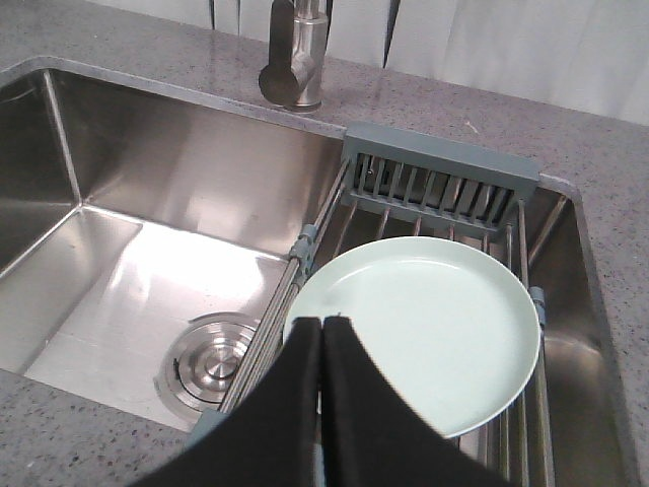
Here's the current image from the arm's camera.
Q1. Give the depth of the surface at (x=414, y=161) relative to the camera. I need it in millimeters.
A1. Around 503 mm.

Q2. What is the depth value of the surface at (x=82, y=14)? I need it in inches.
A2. Estimated at 27.3 in.

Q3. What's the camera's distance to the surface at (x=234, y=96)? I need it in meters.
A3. Maybe 0.549 m.

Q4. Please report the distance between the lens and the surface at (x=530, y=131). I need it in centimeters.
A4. Its depth is about 55.3 cm.

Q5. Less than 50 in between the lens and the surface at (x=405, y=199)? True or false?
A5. true

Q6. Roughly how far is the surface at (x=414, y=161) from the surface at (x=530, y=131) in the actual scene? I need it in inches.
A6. ~5.9 in

